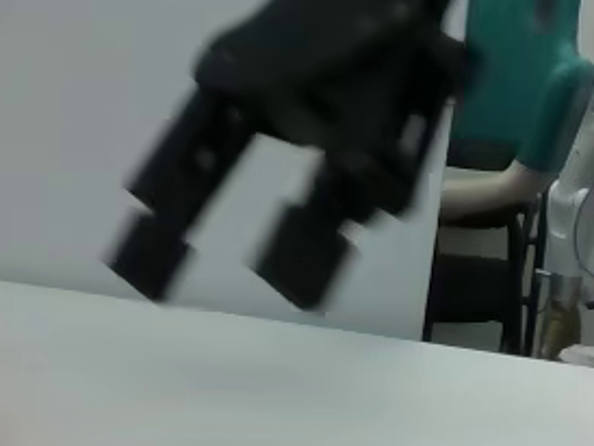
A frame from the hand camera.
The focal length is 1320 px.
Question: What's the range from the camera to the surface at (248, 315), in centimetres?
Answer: It's about 82.9cm away.

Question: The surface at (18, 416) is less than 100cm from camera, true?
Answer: yes

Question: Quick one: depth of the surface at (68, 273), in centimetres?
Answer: It's about 83.6cm away.

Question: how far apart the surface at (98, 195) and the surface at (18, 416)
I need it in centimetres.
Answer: Roughly 24.6cm in a straight line.

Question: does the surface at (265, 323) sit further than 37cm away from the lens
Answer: yes

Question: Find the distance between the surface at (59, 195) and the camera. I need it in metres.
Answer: It's 0.827m away.

